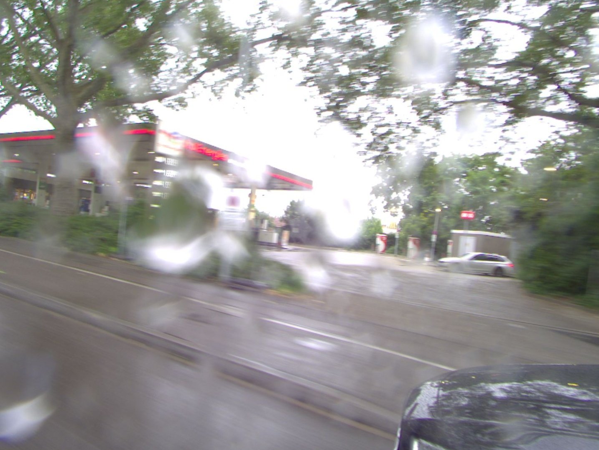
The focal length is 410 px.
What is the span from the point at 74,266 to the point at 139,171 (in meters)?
26.3

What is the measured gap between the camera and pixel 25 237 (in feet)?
47.5

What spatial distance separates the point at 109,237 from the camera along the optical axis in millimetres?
13177

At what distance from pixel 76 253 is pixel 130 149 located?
42.3 ft

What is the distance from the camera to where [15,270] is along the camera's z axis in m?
8.47

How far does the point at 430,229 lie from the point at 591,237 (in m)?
27.0

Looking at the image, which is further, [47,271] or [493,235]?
[493,235]

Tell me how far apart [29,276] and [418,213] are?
41.5m

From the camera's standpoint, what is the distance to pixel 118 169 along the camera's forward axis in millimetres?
34536

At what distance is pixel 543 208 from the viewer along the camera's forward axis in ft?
69.3

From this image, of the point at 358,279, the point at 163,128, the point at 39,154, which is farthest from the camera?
the point at 39,154

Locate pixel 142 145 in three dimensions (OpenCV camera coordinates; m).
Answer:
(-8.65, -4.19, 22.48)

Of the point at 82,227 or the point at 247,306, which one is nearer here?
the point at 247,306

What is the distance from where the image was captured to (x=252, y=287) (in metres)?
9.23

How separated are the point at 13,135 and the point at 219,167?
14144 mm

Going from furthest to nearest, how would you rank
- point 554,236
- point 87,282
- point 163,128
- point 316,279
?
point 554,236
point 316,279
point 163,128
point 87,282

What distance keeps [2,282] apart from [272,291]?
208 inches

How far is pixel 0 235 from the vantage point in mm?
15161

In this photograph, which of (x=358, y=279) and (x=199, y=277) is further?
(x=358, y=279)

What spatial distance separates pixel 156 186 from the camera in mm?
12580

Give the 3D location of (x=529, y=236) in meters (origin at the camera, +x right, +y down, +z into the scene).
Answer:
(11.67, 0.58, 21.48)

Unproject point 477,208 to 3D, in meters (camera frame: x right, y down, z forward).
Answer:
(16.48, -1.42, 39.04)

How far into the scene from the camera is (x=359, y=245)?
169ft
